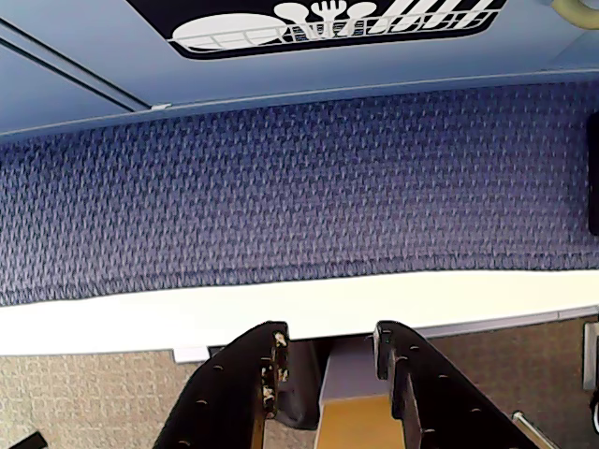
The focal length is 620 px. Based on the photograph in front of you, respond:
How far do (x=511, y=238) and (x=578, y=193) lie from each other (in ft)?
0.16

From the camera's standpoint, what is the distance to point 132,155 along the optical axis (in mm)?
365

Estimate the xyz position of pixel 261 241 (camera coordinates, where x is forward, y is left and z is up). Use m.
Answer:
(0.365, 0.035, -0.012)

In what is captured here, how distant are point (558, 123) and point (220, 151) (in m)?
0.20

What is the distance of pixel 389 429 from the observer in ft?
1.24

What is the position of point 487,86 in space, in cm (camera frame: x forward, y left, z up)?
(35.9, -9.8, 8.0)

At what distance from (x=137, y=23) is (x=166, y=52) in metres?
0.04

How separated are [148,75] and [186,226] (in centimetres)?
10.6

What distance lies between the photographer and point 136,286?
0.37m

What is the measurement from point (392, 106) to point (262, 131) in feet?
0.26

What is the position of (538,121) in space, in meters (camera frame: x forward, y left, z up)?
(0.359, -0.129, 0.060)

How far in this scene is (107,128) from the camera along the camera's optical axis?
14.43 inches

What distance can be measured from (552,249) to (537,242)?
0.036 ft

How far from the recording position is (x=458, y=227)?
1.191 ft

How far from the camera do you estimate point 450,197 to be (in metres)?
0.36

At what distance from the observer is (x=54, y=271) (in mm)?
373

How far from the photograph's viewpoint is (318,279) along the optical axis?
366 millimetres

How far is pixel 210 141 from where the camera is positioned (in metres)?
0.36
